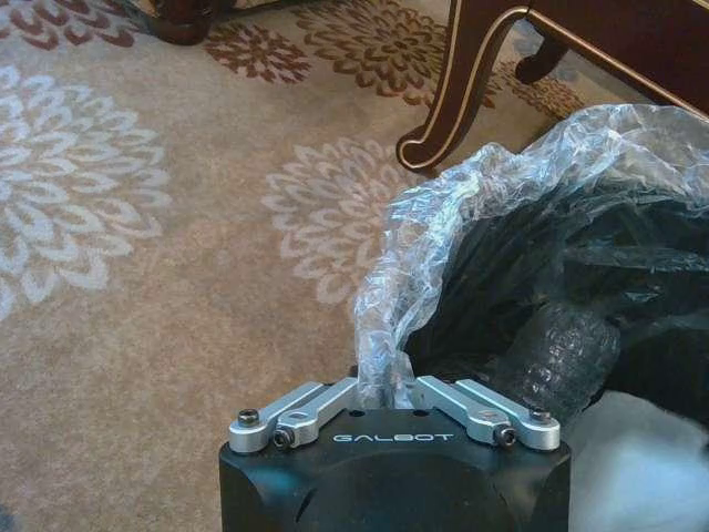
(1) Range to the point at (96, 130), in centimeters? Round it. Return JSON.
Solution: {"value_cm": 64}
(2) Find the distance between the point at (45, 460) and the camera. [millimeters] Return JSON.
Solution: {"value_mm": 388}
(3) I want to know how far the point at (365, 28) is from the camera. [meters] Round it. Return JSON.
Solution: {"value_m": 1.14}
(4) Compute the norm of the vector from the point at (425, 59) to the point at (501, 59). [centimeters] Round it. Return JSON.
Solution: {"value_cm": 32}
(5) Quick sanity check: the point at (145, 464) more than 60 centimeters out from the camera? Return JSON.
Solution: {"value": false}
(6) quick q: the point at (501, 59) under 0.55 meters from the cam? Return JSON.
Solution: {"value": false}
